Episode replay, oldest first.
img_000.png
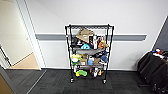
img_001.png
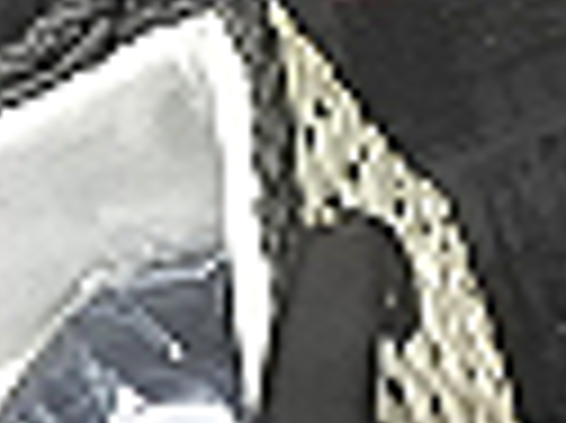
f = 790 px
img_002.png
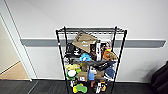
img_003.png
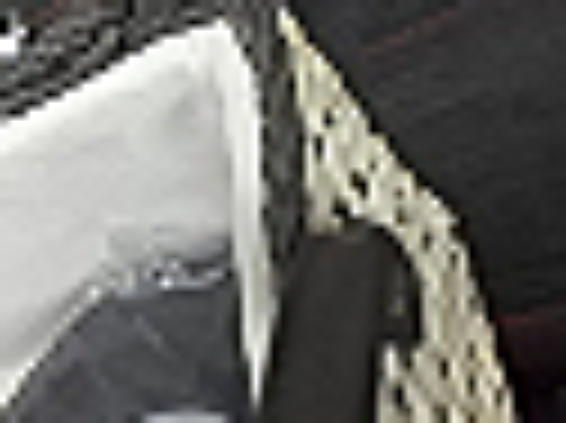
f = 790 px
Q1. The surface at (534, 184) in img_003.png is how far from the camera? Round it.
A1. The depth is 0.81 meters.

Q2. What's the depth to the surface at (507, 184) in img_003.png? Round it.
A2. Around 0.83 meters.

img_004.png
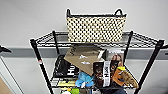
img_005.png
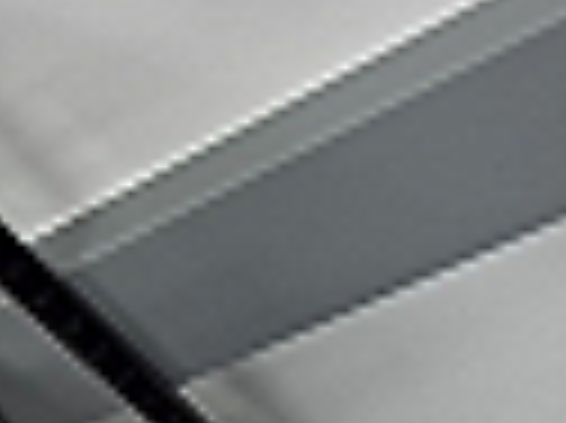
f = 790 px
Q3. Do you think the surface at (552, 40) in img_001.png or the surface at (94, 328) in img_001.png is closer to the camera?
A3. It's the surface at (94, 328) in img_001.png.

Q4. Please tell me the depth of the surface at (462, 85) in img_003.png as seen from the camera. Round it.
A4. Depth: 0.86 meters.

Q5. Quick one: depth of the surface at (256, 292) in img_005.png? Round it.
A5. Somewhere near 0.43 meters.

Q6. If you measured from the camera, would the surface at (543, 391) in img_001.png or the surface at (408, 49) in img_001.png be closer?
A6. Should be the surface at (543, 391) in img_001.png.

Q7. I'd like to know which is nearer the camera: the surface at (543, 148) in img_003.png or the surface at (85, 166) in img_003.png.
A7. Pretty sure it's the surface at (85, 166) in img_003.png.

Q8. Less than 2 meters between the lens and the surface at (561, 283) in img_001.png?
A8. Yes

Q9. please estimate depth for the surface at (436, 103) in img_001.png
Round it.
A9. The camera is 0.88 meters from the surface at (436, 103) in img_001.png.

